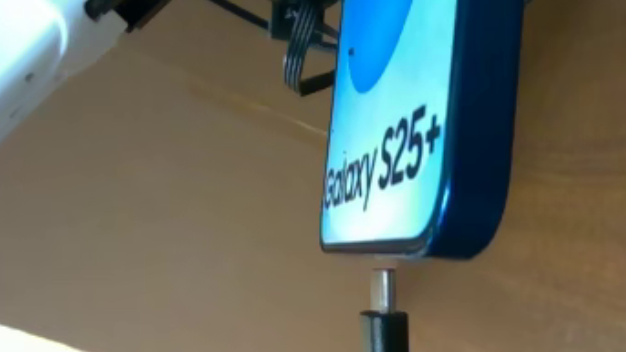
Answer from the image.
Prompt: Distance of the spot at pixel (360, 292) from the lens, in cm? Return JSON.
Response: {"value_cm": 86.3}

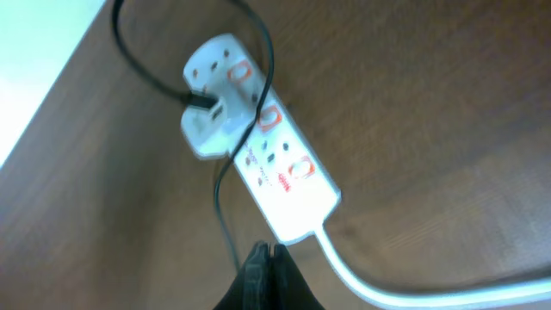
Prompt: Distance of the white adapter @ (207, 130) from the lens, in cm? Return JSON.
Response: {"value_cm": 24.8}

